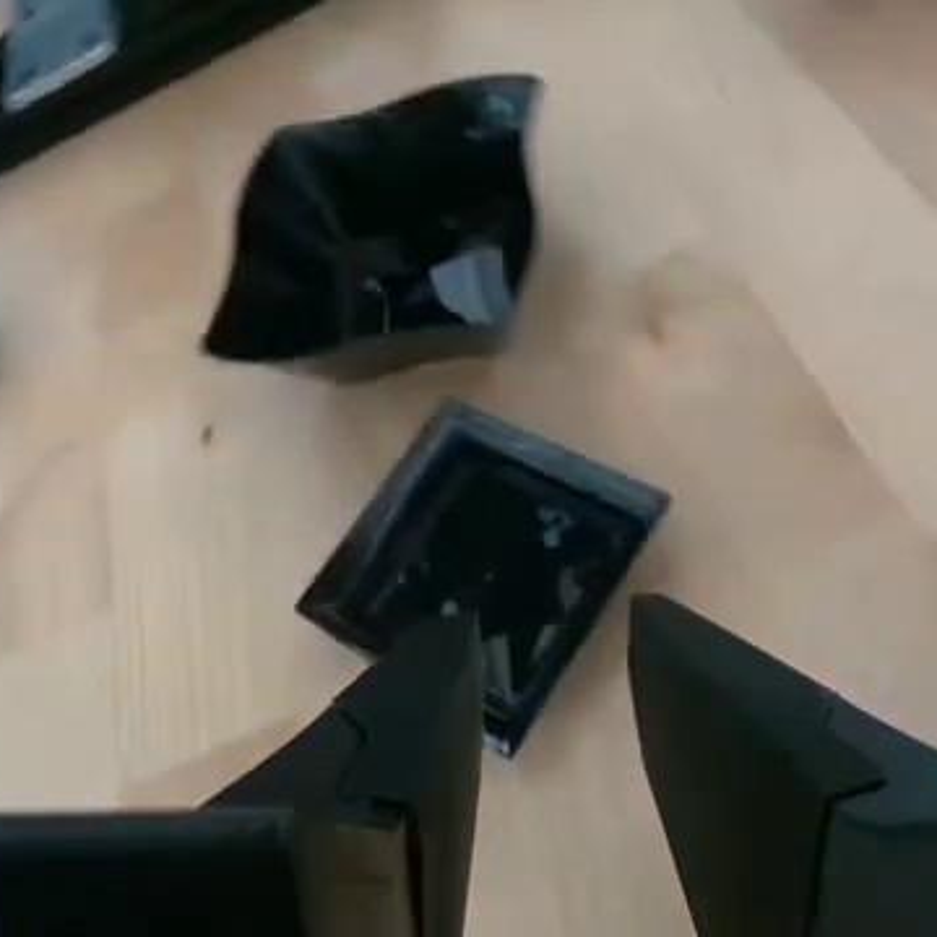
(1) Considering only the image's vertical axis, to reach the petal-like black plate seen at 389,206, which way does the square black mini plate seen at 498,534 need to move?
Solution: up
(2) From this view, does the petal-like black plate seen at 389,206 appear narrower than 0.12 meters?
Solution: yes
